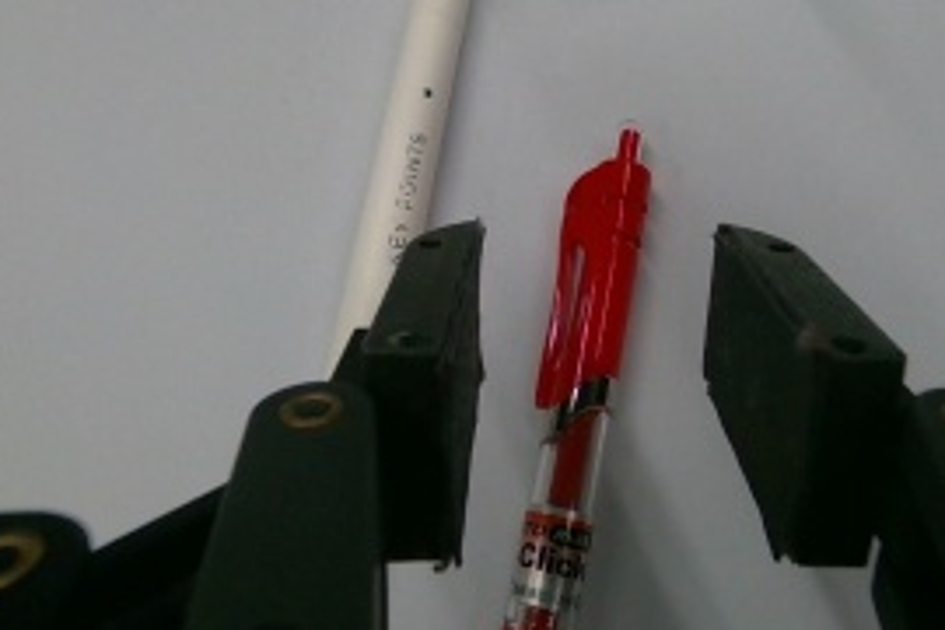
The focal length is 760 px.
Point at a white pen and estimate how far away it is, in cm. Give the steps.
Position in the image: (404, 162)
Endpoints: (378, 137), (439, 152)
Size in pixels = sqrt((439 - 378)**2 + (152 - 137)**2) = 63 px
True size ~ 1.3 cm
Distance from the camera = focal length * true size / size in pixels = 760 * 1.3 / 63 = 15.7 cm
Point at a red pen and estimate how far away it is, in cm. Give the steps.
Position in the image: (589, 292)
Endpoints: (540, 383), (605, 394)
Size in pixels = sqrt((605 - 540)**2 + (394 - 383)**2) = 66 px
True size ~ 1.2 cm
Distance from the camera = focal length * true size / size in pixels = 760 * 1.2 / 66 = 13.8 cm
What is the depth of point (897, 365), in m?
0.069
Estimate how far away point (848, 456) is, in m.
0.071
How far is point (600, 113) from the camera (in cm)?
16.7
